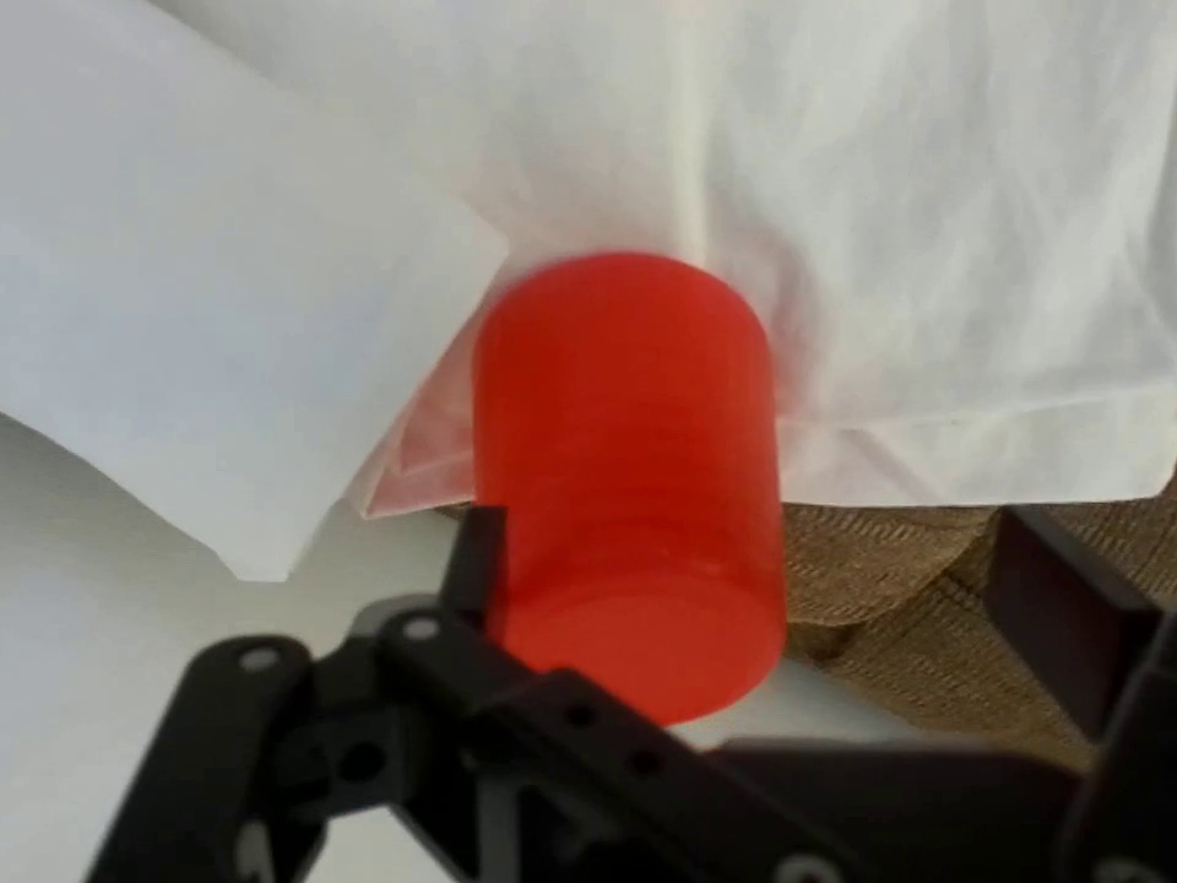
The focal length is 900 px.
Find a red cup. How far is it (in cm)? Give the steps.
Pixel: (625, 390)
Opposite edges: (477, 497), (778, 480)
Size in pixels = √((778 − 477)² + (497 − 480)²) = 301 px
Physical size ≈ 6.2 cm
Distance from the camera = focal length × physical size ÷ size in pixels = 900 × 6.2 ÷ 301 = 18.5 cm
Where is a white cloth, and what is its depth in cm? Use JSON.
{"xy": [980, 179], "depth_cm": 20.6}
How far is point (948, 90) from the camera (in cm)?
20.2
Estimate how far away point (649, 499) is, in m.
0.17
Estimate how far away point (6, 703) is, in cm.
27.2
